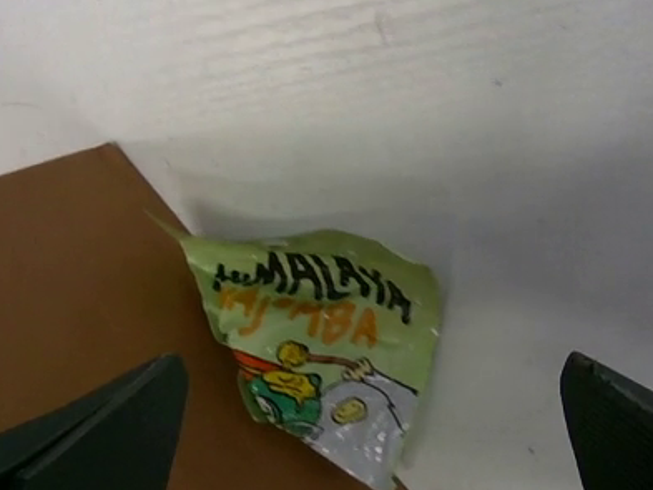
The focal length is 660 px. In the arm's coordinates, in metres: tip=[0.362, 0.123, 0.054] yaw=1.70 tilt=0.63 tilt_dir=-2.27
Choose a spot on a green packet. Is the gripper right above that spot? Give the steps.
Green packet: pixel (321, 339)
Going straight down, the gripper lands at: (431, 288)
Error right in the image ≈ -0.030 m
Error up in the image ≈ -0.018 m
Image right, in the arm's axes = (cos(yaw), sin(yaw)) = (cos(1.70), sin(1.70)) = (-0.129, 0.992)
Image up, in the arm's axes = (-sin(yaw), cos(yaw)) = (-0.992, -0.129)
Move = error right × image right + error up × image up = -0.030 × (-0.129, 0.992) + (-0.018) × (-0.992, -0.129) = (0.022, -0.027) m
Target = tip + move = (0.362, 0.123) + (0.022, -0.027) = (0.384, 0.096) m
Distance to move = √(0.022² + (-0.027)²) = 0.035 m
Lined up (within 0.02 m)? 0.035 ≥ 0.02, so no
